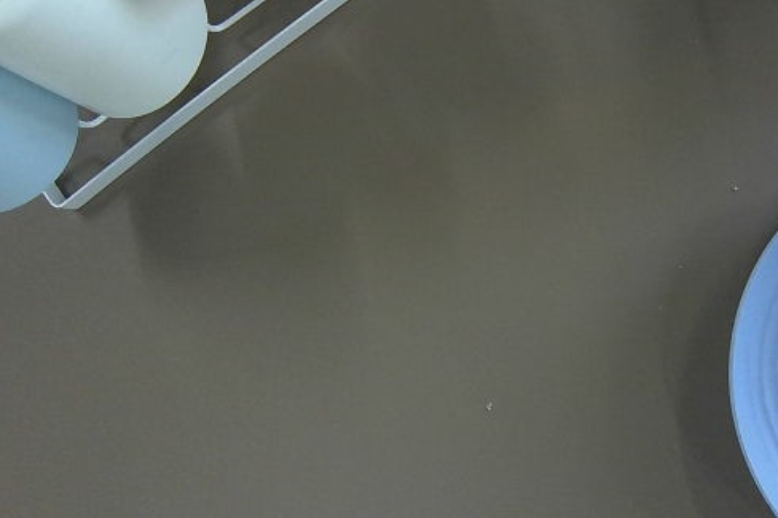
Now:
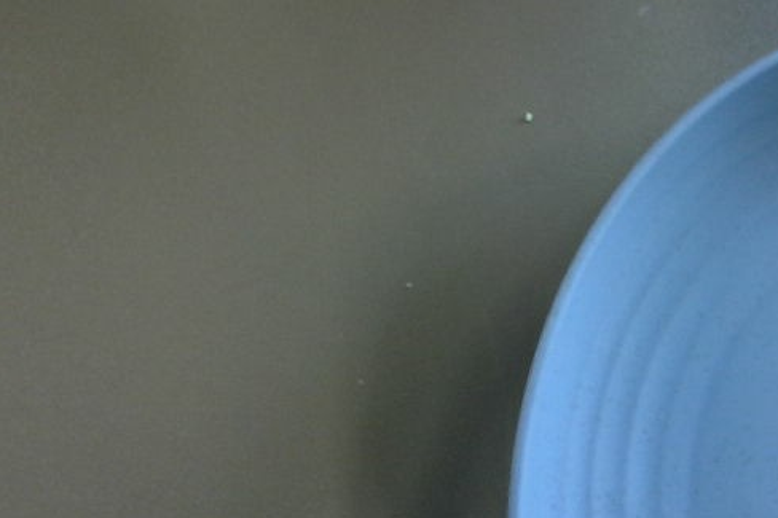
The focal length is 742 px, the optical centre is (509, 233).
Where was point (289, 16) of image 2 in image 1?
[625, 146]
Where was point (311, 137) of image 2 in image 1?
[636, 201]
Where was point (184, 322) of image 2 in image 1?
[587, 281]
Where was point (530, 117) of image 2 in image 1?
[736, 188]
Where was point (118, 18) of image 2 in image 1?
[553, 151]
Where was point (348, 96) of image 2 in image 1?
[652, 182]
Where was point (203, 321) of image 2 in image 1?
[594, 281]
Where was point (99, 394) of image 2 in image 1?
[556, 310]
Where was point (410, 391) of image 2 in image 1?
[682, 312]
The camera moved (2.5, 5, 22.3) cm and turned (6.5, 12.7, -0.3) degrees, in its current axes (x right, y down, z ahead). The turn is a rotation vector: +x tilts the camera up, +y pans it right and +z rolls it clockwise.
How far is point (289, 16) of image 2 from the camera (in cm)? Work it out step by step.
Same point in image 1: (625, 146)
Lens distortion: small
With the camera's turn undone = (625, 146) rotated by (-6.5, -12.7, 0.3) degrees = (459, 232)
Shift in y = 232 - 16 = 216 px
Pixels from centre = 232 - 233 = -1 px
Depth = (focal length * move down - pixels from centre * move ahead) / shift = (742 * 5 - (-1) * 22.3) / 216 = (3710 - (-22.3)) / 216 = 3732.3 / 216 = 17.3 cm
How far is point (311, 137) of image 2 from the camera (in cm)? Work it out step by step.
Same point in image 1: (636, 201)
Lens distortion: small
With the camera's turn undone = (636, 201) rotated by (-6.5, -12.7, 0.3) degrees = (470, 286)
Shift in x = 470 - 311 = 159 px
Pixels from centre = 470 - 509 = -39 px
Depth = (focal length * move right - pixels from centre * move ahead) / shift = (742 * 2.5 - (-39) * 22.3) / 159 = (1855 - (-869.7)) / 159 = 2724.7 / 159 = 17.1 cm
